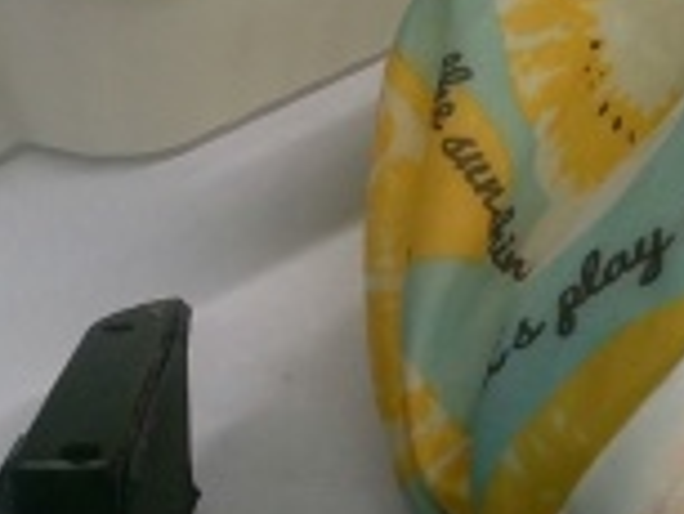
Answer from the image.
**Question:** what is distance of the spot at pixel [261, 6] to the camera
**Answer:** 12.1 centimetres.

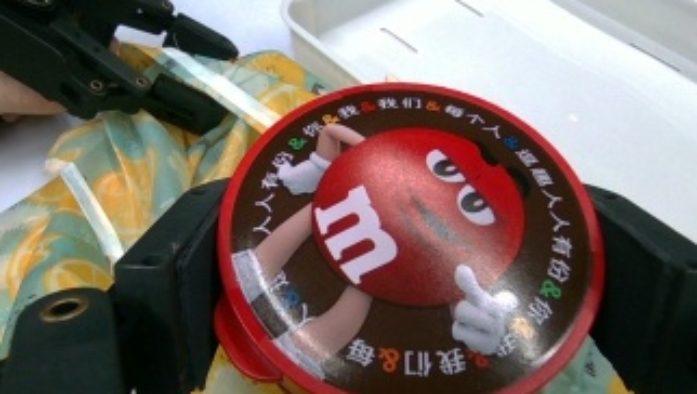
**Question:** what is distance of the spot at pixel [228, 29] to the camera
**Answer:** 32.4 centimetres.

